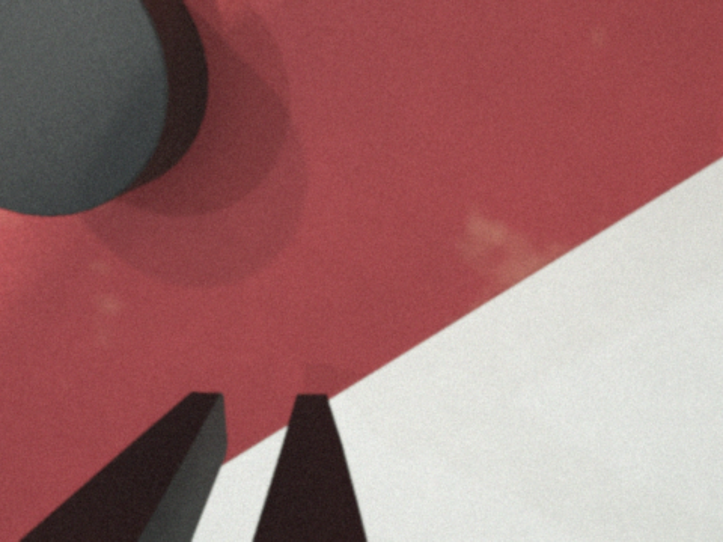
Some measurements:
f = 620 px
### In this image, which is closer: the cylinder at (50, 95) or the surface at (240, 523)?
the cylinder at (50, 95)

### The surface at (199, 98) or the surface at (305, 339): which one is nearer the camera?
the surface at (199, 98)

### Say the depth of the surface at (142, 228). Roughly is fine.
14 cm

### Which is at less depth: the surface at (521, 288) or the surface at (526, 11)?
the surface at (526, 11)

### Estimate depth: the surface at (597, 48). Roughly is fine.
12 cm

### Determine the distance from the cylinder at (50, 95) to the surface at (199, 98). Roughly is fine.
3 cm

